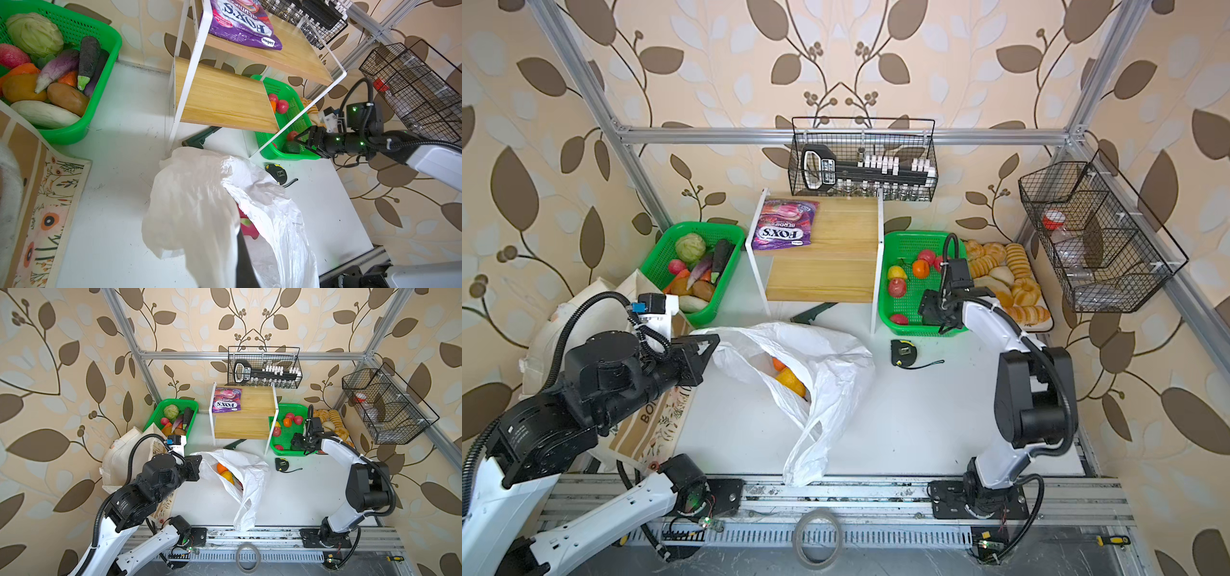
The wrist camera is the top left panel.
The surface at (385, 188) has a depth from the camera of 26in.
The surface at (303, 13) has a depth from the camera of 16in.
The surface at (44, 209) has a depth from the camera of 11in.
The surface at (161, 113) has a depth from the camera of 20in.
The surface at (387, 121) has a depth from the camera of 26in.
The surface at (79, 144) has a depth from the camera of 15in.
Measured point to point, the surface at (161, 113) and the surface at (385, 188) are 36in apart.
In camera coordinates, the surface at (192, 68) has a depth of 10in.
